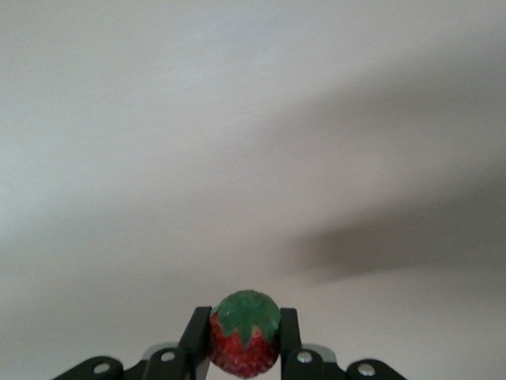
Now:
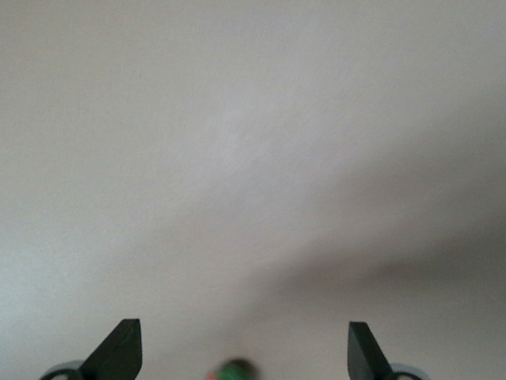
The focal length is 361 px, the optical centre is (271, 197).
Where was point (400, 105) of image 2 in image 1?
[228, 204]
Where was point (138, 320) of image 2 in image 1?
on the gripper
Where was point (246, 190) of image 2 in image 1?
[94, 243]
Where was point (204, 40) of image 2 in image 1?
[51, 97]
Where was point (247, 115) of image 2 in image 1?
[94, 180]
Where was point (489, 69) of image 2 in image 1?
[306, 192]
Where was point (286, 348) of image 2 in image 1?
hidden
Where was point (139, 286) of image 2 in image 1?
[3, 300]
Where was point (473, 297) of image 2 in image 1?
[275, 364]
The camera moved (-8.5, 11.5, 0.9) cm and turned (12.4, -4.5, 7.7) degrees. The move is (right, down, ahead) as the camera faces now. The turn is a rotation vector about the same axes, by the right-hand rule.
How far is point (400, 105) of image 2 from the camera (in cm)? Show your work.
In image 1: (228, 204)
Lens distortion: small
Corrected for the turn = (228, 204) rotated by (-12.4, 4.5, -7.7) degrees = (262, 287)
Parallax in y = 287 - 105 = 182 px
Pixels from centre = 287 - 197 = 90 px
Depth = (focal length × move down - pixels from centre × move ahead) / parallax = (361 × 11.5 - 90 × 0.9) / 182 = (4151.5 - 81) / 182 = 4070.5 / 182 = 22.4 cm
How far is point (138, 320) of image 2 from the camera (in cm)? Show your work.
In image 1: it moves with the camera, so can't triangulate
Depth by eye ≈ 15.1 cm
